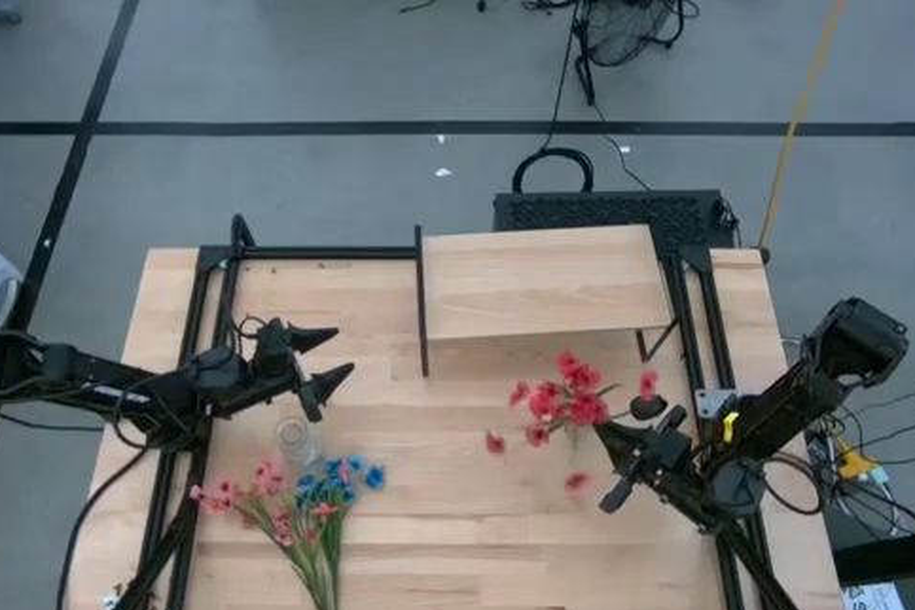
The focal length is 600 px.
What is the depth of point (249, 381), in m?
0.885
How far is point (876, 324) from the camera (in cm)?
67.5
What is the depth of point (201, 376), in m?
0.810
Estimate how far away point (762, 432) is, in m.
0.751
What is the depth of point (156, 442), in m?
0.935
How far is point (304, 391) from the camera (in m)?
0.868
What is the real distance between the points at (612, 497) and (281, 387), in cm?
49.4
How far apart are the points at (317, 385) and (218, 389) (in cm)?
13.4
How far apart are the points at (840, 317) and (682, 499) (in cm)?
28.9
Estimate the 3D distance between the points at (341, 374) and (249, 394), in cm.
13.8
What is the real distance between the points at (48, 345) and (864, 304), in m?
0.972
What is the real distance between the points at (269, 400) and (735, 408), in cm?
69.9
